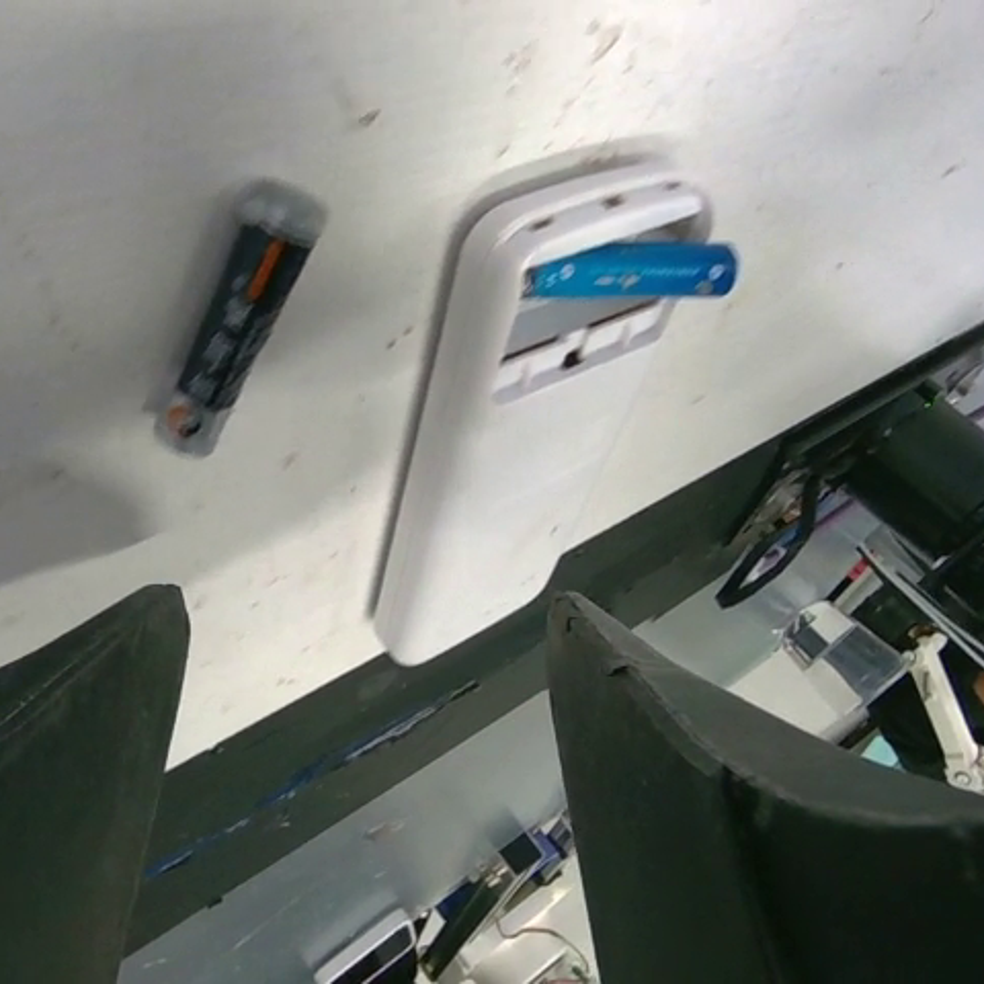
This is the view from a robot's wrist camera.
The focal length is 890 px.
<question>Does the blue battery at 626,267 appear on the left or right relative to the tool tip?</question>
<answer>right</answer>
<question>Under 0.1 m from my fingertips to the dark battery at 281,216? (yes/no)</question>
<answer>yes</answer>
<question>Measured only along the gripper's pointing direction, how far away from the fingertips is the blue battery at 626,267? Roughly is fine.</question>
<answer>0.05 m</answer>
